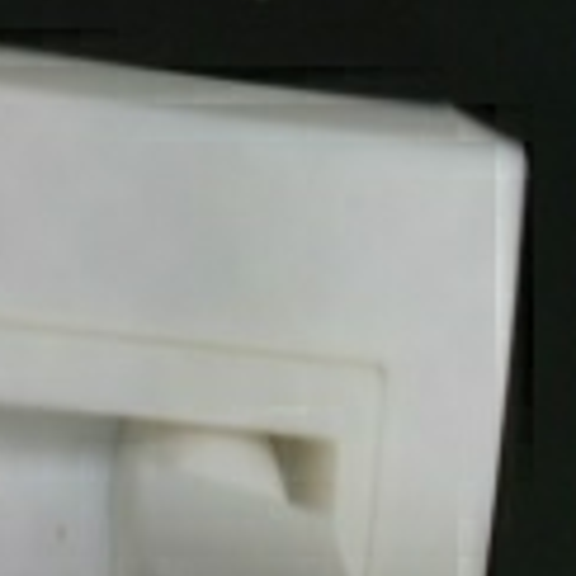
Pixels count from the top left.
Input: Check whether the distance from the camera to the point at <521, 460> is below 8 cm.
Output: No
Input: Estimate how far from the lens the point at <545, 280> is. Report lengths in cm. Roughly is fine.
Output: 16
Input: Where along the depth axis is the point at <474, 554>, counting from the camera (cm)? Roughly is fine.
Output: 13
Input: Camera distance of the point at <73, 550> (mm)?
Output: 143
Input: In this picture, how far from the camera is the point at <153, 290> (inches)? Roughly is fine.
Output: 4
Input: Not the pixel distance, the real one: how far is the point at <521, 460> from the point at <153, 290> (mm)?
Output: 87
